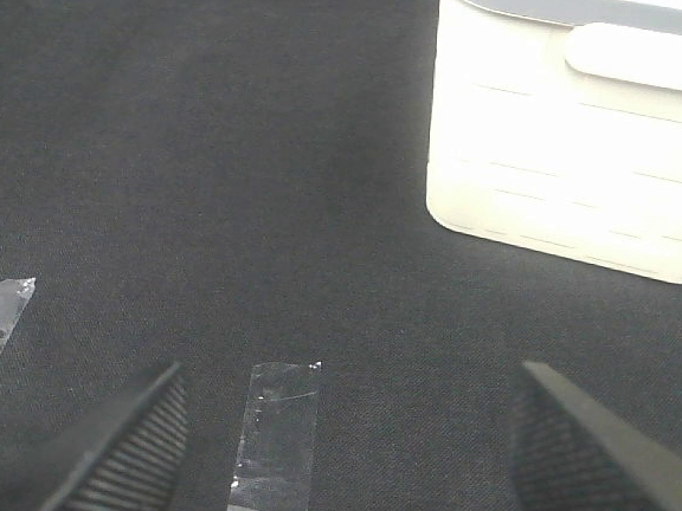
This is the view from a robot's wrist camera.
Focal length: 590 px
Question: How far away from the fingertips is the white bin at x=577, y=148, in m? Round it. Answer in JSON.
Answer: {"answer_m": 0.28}

